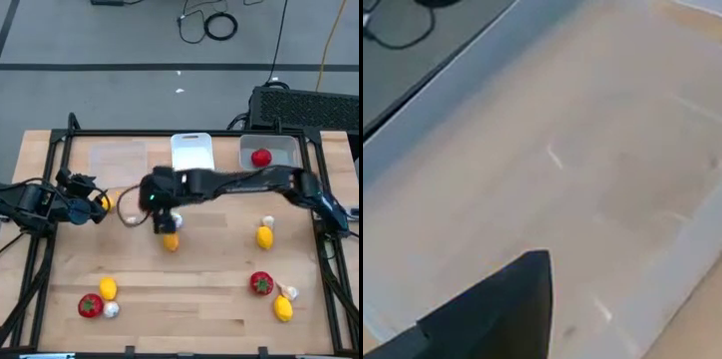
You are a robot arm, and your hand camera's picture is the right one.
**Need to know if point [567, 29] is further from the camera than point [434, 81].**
Yes.

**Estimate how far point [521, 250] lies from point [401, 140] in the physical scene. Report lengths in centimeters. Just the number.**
8

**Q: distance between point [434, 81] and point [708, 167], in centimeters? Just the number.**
14

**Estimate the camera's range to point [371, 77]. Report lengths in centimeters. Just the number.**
194

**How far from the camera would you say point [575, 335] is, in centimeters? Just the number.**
26

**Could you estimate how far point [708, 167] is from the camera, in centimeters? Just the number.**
29

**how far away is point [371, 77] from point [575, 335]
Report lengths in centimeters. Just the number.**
181

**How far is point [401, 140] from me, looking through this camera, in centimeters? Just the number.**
28

